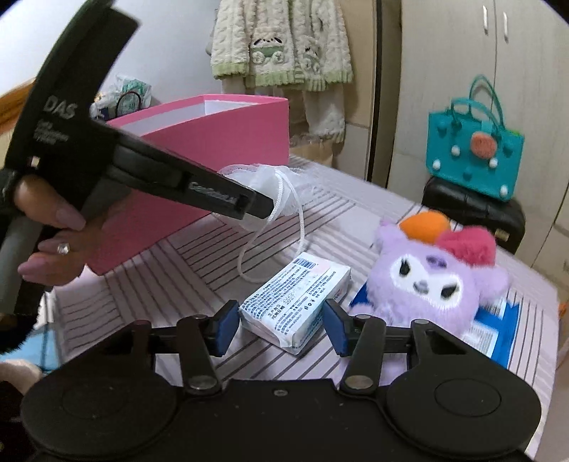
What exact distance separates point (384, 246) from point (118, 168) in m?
0.166

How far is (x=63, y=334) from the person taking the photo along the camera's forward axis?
0.507 ft

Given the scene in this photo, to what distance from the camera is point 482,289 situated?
121 millimetres

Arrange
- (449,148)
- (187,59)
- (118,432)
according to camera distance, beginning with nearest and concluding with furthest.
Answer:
(118,432), (449,148), (187,59)

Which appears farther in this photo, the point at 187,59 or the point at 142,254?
the point at 187,59

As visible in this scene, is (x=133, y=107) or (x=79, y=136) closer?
(x=79, y=136)

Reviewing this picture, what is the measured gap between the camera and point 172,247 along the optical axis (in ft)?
0.802

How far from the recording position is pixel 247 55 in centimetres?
72.9

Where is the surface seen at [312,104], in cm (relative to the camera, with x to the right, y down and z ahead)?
(14.5, -64.9, 108.1)

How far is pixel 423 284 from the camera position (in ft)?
0.437

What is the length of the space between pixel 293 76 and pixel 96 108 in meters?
0.849

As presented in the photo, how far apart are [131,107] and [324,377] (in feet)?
4.507

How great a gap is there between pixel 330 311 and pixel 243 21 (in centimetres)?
97.4

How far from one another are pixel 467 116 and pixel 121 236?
911mm

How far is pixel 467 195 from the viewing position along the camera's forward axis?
0.611m

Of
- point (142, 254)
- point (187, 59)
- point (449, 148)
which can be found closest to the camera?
point (142, 254)

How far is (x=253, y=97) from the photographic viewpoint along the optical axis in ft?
1.097

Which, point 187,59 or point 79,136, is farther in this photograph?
point 187,59

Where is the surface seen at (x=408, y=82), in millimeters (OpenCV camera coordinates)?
(459, -586, 731)

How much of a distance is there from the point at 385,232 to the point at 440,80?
85.4 centimetres

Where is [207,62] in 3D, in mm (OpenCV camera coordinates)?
(-412, -1045, 1190)

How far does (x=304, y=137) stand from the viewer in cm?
115.4

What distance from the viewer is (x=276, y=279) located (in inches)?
6.29
